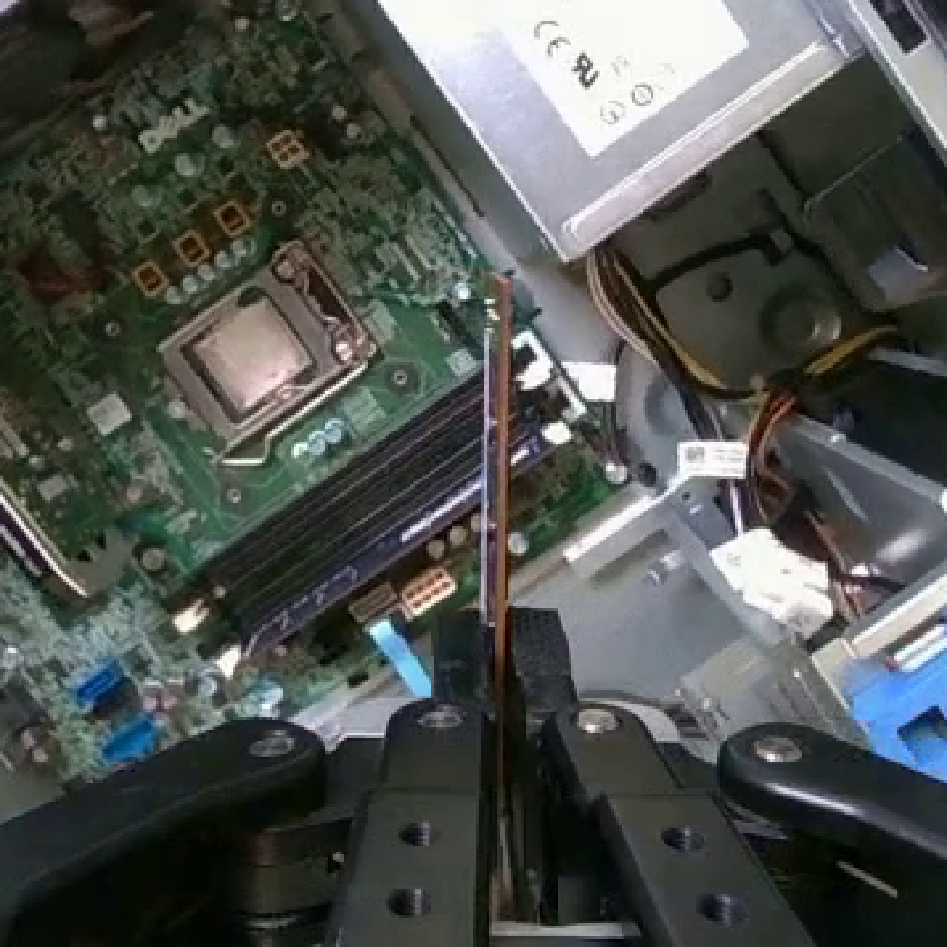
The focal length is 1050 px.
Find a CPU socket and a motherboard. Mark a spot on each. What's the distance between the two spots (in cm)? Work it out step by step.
CPU socket: at (279, 345), depth ≈ 37.6 cm
Motherboard: at (136, 363), depth ≈ 38.2 cm
Offset across the image ≈ 5.3 cm
Depth offset = 38.2 − 37.6 = 0.6 cm
Straight-line distance = √(offset across the image² + depth offset²) = √(5.3² + 0.6²) = 5.3 cm
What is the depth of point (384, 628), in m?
0.366
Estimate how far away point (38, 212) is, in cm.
37.8
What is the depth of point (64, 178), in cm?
37.7
